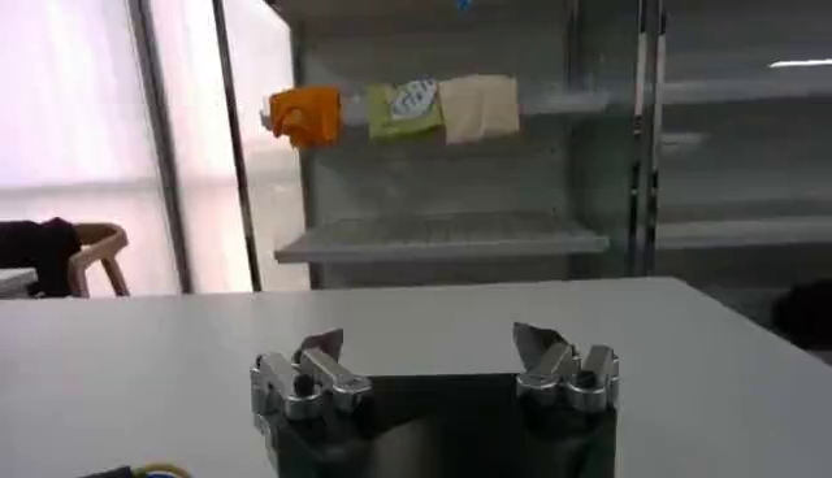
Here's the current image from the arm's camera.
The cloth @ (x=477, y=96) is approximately 189 millimetres in width.
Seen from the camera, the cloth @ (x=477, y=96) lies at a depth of 1085 millimetres.
